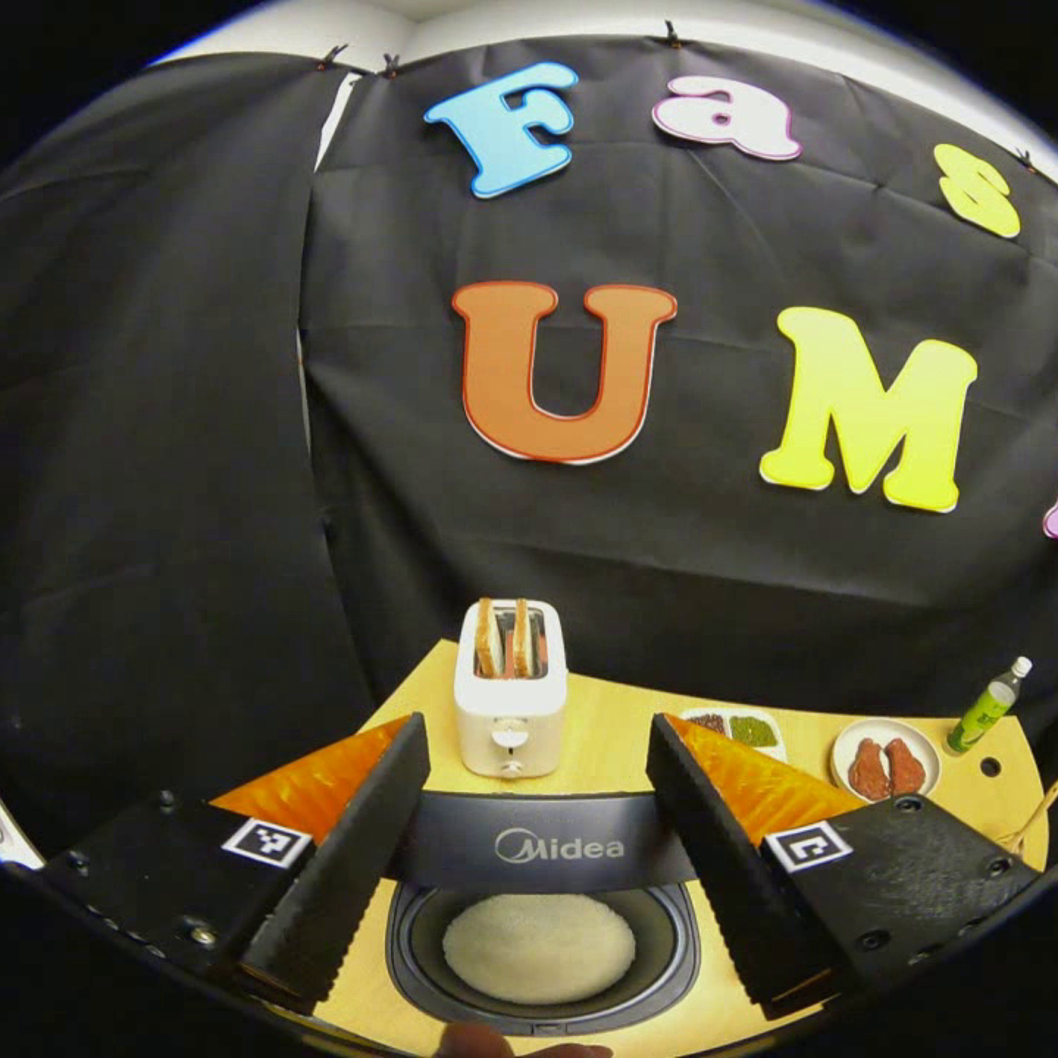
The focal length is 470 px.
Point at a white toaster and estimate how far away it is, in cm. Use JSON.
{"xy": [510, 691], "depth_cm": 41.9}
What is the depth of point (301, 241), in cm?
51.3
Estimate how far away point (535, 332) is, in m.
0.599
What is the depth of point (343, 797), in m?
0.088
